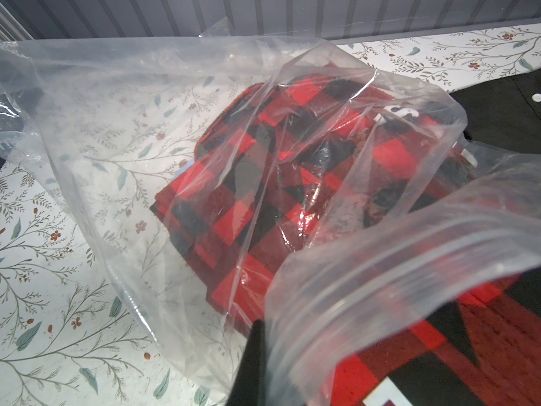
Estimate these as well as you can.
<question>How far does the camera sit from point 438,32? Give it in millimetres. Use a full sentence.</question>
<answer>From the viewpoint of this photo, point 438,32 is 427 mm away.</answer>
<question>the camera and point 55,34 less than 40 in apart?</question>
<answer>Yes.</answer>
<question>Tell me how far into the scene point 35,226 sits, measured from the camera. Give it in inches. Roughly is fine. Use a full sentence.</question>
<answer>In this image, the depth of point 35,226 is roughly 13 in.</answer>
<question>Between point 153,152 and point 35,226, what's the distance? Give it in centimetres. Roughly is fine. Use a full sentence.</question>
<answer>distance from point 153,152 to point 35,226 is roughly 20 cm</answer>
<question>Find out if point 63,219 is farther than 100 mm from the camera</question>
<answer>Yes.</answer>
